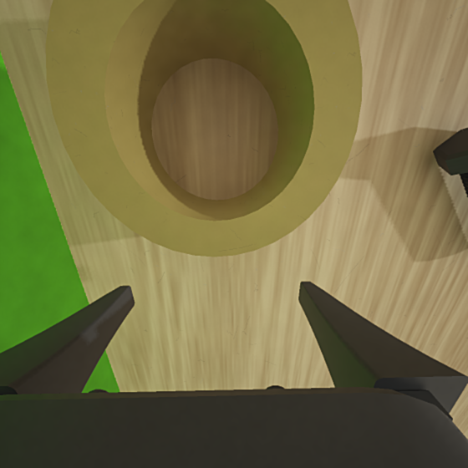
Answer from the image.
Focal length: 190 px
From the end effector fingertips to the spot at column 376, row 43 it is 6in.
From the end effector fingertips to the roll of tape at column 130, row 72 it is 4in.
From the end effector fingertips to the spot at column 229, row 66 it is 5in.
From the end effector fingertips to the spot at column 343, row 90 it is 4in.
